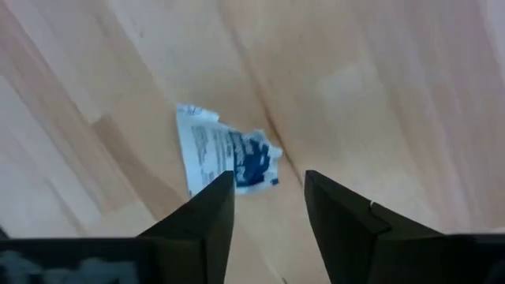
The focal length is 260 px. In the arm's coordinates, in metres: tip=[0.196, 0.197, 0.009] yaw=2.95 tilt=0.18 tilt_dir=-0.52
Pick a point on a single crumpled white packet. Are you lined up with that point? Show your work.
Single crumpled white packet: pixel (225, 156)
Going straight down, the gripper lands at: (279, 167)
Gap right in the image ≈ -0.025 m
Gap up in the image ≈ 0.005 m
Image right, in the arm's axes = (cos(yaw), sin(yaw)) = (cos(2.95), sin(2.95)) = (-0.982, 0.190)
Image up, in the arm's axes = (-sin(yaw), cos(yaw)) = (-0.190, -0.982)
Move = gap right × image right + gap up × image up = -0.025 × (-0.982, 0.190) + 0.005 × (-0.190, -0.982) = (0.024, -0.010) m
Goal = tip + move = (0.196, 0.197) + (0.024, -0.010) = (0.220, 0.187) m
Length of the move = √(0.024² + (-0.010)²) = 0.026 m
Lined up (within 0.02 m)? 0.026 ≥ 0.02, so no
